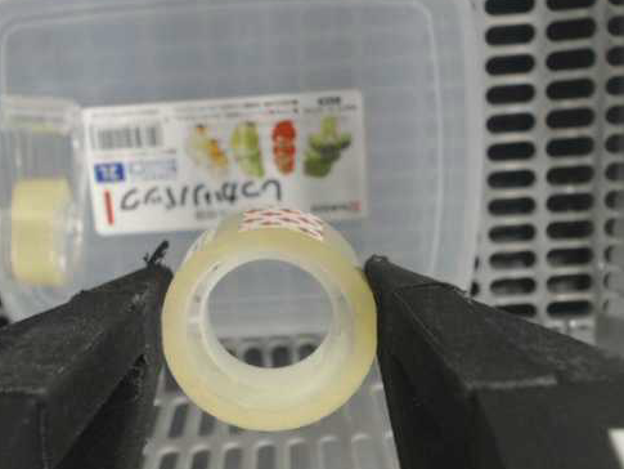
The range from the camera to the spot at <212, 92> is 33.4cm.
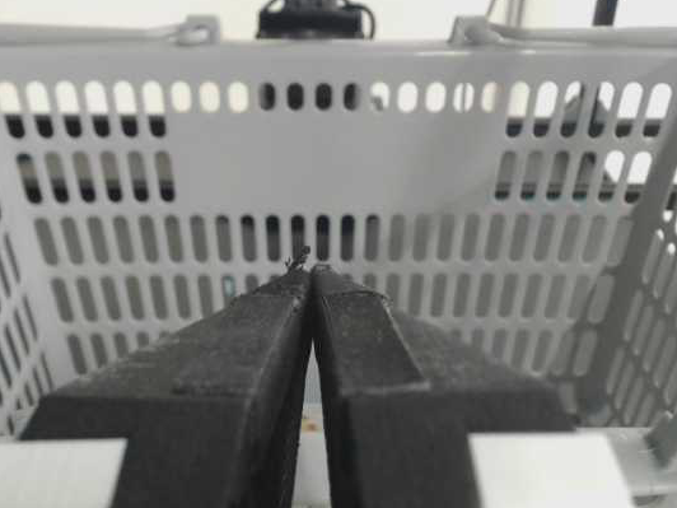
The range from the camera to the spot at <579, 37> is 40.5cm.
